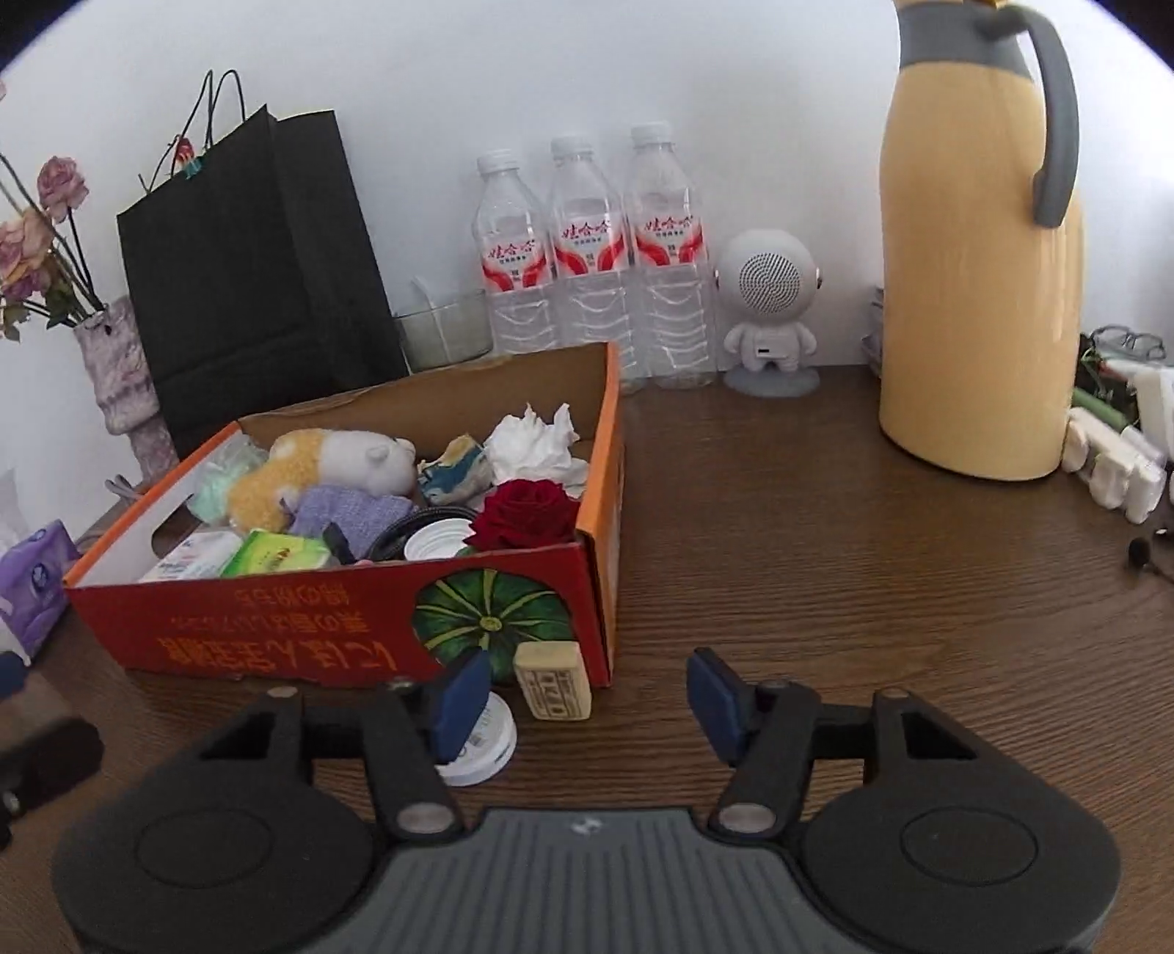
If someone who confuses left with right were asked to point at the object on the right here, which would they point at, the cream block located at (552, 683) or the yellow jug? the cream block
If the yellow jug were nudged slightly to the right from the camera's view, would the yellow jug and the cream block located at (552, 683) end up closer together or further apart? further apart
Is the horizontal gap from the plush toy to the right edge bigger than half the image width? yes
If the cream block located at (552, 683) and the plush toy swapped places, would the cream block located at (552, 683) look bigger to the camera afterward? no
